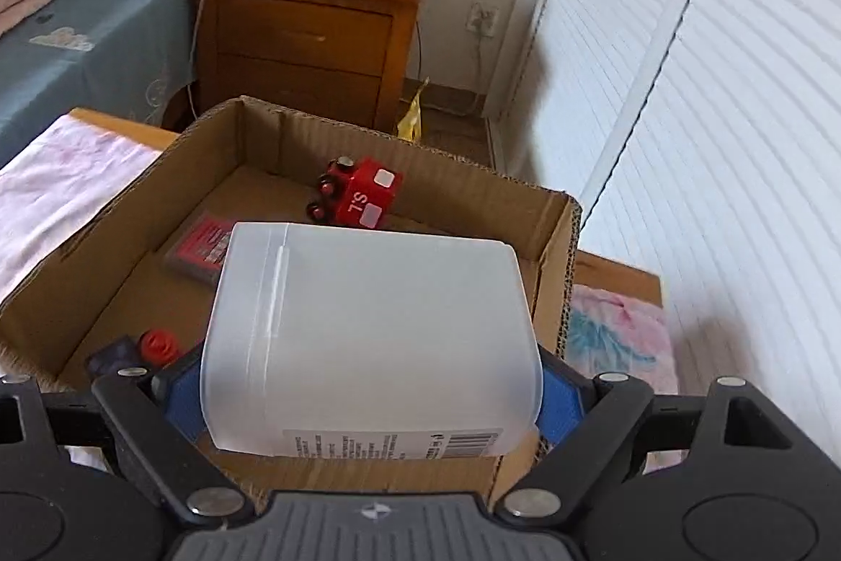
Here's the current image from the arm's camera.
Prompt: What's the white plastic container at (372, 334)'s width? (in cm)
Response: approx. 7.4 centimeters

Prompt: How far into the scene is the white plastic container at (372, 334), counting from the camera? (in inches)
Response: approx. 4.5 inches

